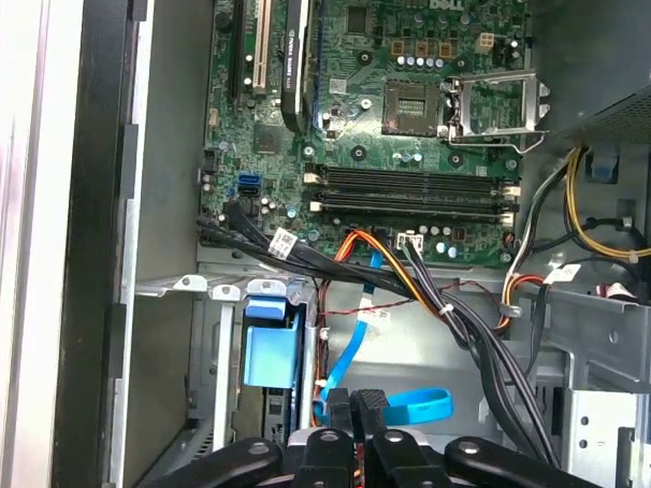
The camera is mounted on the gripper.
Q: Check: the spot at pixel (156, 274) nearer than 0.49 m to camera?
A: Yes.
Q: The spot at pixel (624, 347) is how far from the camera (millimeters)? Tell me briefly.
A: Looking through the camera, the spot at pixel (624, 347) is about 200 mm away.
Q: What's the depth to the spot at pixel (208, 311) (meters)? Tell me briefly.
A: The distance from the camera to the spot at pixel (208, 311) is 0.35 m.
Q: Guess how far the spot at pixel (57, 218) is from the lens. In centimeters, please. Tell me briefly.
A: Relative to the camera, the spot at pixel (57, 218) sits at a depth of 18 cm.
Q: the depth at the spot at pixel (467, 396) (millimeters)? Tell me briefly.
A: From where the picture was taken, the spot at pixel (467, 396) is about 344 mm away.
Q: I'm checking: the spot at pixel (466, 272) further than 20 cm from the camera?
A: Yes.
